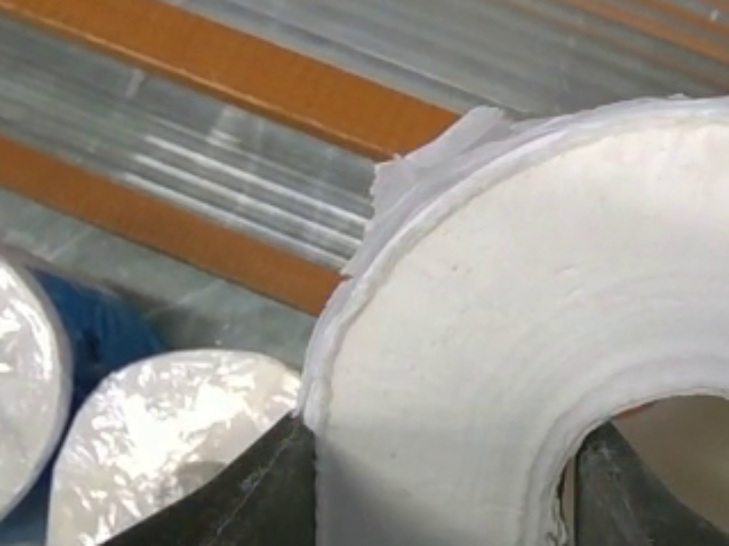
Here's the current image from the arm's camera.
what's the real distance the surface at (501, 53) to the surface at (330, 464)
Around 34.5cm, point to point.
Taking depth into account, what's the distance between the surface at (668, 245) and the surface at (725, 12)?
Straight line: 35.7cm.
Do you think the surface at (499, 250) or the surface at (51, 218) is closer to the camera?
It's the surface at (499, 250).
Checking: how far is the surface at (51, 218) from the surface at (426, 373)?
I get 37.0cm.
